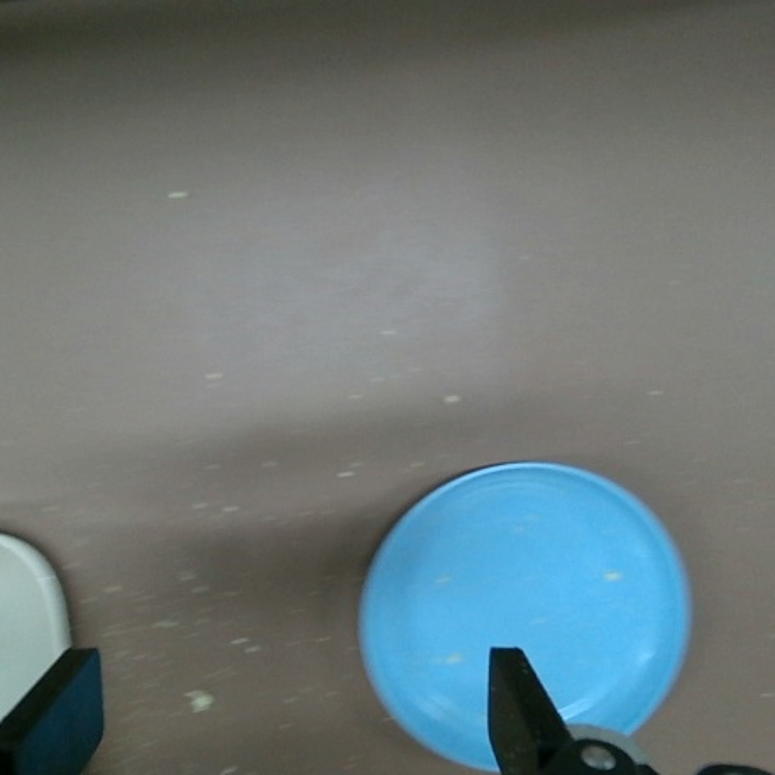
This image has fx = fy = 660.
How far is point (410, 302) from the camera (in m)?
0.405
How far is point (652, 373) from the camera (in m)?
0.411
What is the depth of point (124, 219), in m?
0.397
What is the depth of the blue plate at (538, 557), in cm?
40.2
